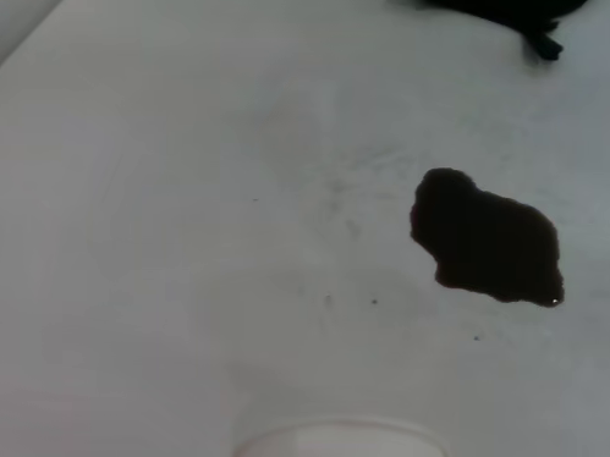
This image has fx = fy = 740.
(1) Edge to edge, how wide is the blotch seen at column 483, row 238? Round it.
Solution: 3in
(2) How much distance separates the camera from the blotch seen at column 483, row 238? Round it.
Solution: 14in
